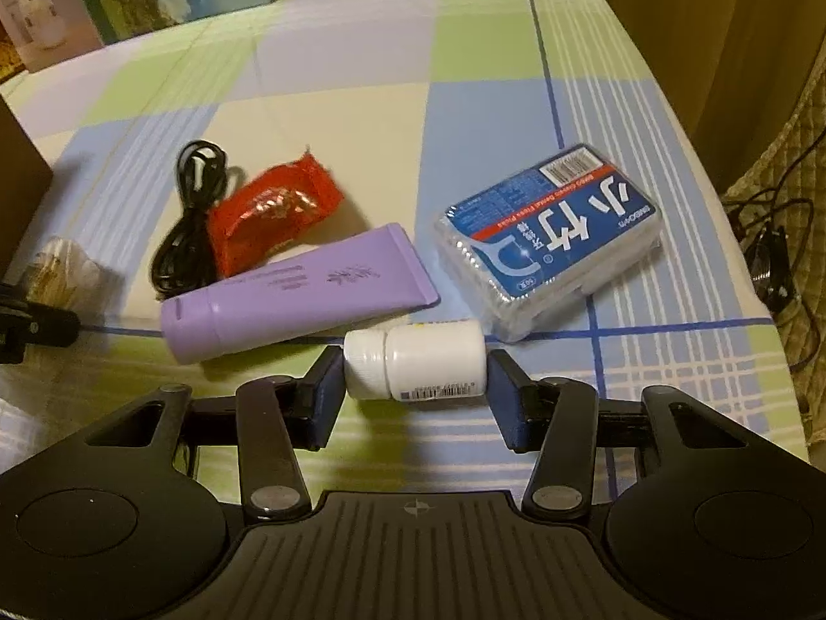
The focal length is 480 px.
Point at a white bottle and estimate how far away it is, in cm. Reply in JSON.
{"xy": [417, 358], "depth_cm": 13.6}
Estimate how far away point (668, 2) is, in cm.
50.0
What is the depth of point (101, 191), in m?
0.270
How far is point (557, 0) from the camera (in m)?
0.356
